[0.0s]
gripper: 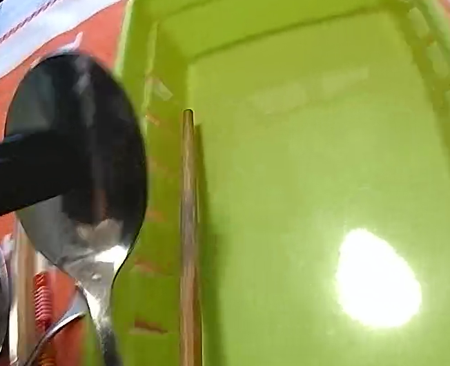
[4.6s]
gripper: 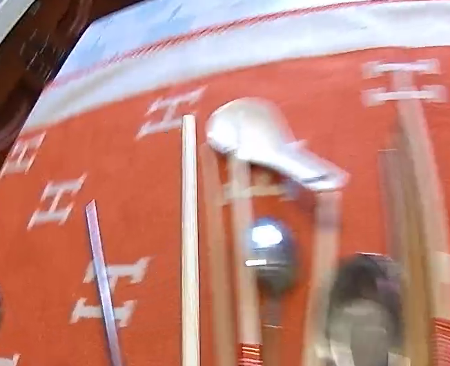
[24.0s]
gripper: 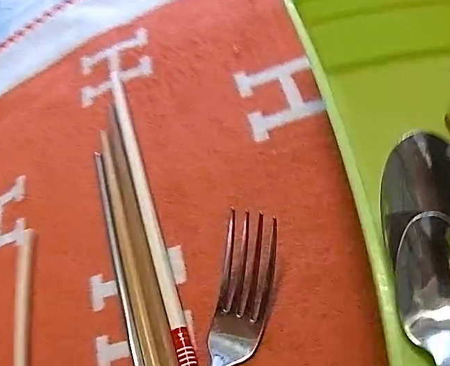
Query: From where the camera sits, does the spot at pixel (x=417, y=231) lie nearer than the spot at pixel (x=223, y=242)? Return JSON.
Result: {"value": true}
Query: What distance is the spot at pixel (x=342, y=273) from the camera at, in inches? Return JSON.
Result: {"value_in": 5.8}
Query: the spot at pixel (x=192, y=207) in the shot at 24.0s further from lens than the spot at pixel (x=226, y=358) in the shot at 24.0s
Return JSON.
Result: {"value": true}
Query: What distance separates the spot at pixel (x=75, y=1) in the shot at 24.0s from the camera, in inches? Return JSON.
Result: {"value_in": 11.9}
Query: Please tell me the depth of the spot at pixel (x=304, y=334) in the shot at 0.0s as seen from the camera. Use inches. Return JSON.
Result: {"value_in": 4.6}
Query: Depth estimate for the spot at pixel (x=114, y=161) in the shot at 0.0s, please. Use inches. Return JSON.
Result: {"value_in": 4.5}
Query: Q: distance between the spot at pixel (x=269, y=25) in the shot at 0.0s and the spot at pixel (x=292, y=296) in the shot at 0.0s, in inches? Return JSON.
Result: {"value_in": 5.2}
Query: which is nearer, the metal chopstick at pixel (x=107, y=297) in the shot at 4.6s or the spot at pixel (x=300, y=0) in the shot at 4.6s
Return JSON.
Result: {"value": "metal chopstick at pixel (x=107, y=297) in the shot at 4.6s"}
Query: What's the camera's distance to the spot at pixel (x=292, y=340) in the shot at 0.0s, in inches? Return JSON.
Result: {"value_in": 4.6}
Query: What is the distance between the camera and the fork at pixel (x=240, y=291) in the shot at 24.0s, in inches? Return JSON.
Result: {"value_in": 6.1}
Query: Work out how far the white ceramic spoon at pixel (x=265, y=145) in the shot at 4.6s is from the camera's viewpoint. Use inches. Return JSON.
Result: {"value_in": 10.2}
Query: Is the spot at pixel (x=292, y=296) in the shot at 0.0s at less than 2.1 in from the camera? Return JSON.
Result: {"value": false}
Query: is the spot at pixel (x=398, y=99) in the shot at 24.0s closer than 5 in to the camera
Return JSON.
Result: {"value": false}
